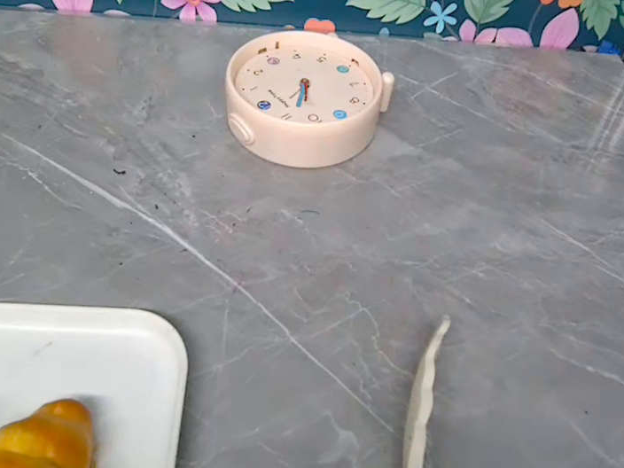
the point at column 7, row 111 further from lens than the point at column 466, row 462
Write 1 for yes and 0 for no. 1
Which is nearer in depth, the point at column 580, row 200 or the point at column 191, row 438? point at column 191, row 438
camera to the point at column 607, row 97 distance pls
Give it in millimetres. 547
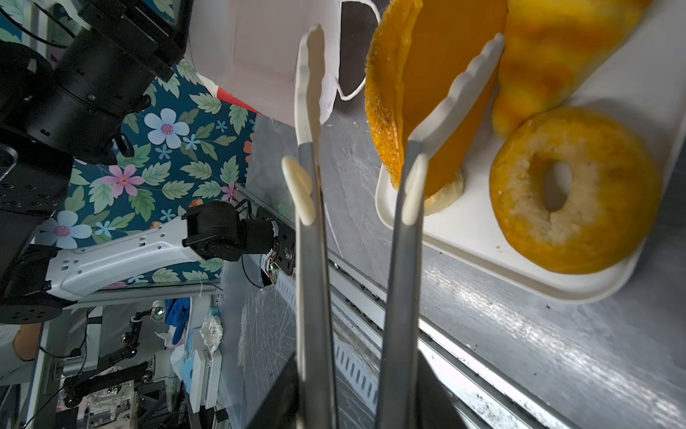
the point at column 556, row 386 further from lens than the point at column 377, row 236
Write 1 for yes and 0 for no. 0
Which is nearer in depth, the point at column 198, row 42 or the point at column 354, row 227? point at column 198, row 42
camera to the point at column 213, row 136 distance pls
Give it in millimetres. 741
